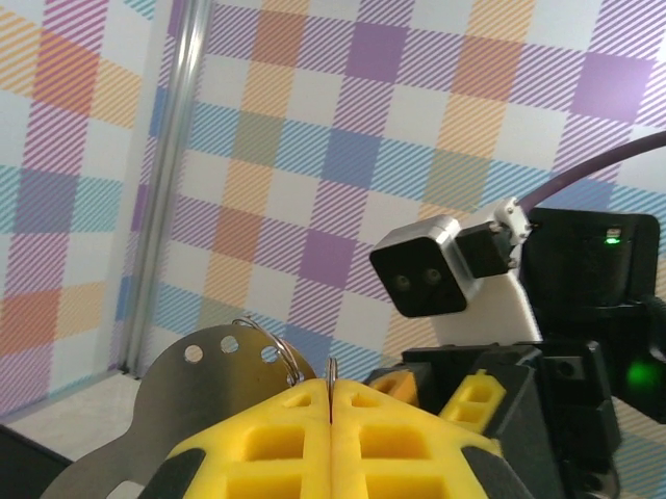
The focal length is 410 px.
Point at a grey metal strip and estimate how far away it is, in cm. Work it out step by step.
Pixel: (195, 26)
Edge pixels: (150, 183), (175, 188)
Span in pixels = √((175 − 150)² + (188 − 183)²) = 25 px
Real span ≈ 4.6 cm
Distance = focal length × real span / span in pixels = 410 × 4.6 / 25 = 75.4 cm
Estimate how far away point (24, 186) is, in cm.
53.2
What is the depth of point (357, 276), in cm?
70.2
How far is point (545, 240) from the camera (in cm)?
23.0
